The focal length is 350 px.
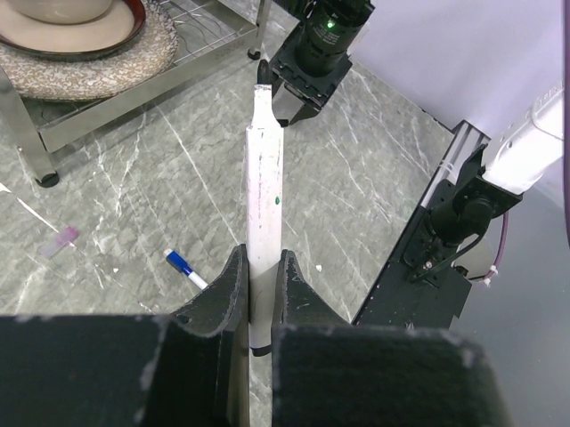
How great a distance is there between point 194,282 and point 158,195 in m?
0.123

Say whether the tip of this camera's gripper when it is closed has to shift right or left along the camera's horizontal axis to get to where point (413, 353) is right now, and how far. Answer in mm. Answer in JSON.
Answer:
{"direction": "right", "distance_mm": 18}

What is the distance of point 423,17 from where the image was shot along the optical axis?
0.626 metres

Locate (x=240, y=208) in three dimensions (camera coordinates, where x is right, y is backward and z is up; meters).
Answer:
(-0.058, -0.463, 0.010)

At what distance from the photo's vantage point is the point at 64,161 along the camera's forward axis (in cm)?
42.1

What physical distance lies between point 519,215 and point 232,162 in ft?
1.716

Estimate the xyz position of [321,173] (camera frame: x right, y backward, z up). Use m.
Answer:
(0.058, -0.533, 0.064)

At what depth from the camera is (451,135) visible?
2.228ft

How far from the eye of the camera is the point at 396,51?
2.263 ft

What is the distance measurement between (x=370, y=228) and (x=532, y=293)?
28.9 centimetres

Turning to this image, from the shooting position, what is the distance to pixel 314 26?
1.230 ft

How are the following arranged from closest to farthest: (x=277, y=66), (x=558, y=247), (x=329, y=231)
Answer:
1. (x=277, y=66)
2. (x=329, y=231)
3. (x=558, y=247)

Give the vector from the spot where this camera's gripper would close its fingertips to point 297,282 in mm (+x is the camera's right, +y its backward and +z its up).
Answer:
(10, 46, -2)

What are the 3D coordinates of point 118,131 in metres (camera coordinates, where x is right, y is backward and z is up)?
(-0.220, -0.463, 0.113)

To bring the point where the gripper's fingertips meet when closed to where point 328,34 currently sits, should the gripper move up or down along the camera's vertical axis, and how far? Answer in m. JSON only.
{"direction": "up", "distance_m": 0.213}

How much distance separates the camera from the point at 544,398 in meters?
0.463

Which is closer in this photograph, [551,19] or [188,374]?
[188,374]

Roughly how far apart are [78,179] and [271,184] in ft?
1.278

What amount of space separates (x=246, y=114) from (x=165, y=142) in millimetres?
137

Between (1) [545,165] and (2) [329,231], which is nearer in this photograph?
(1) [545,165]

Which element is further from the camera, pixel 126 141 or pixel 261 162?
pixel 126 141

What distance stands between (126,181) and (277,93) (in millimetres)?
231

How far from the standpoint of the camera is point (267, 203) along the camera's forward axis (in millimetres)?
115

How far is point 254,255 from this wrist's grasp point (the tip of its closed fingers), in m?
0.028

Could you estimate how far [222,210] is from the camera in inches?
17.91

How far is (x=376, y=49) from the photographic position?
2.326 ft

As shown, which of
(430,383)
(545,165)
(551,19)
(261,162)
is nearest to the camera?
(430,383)
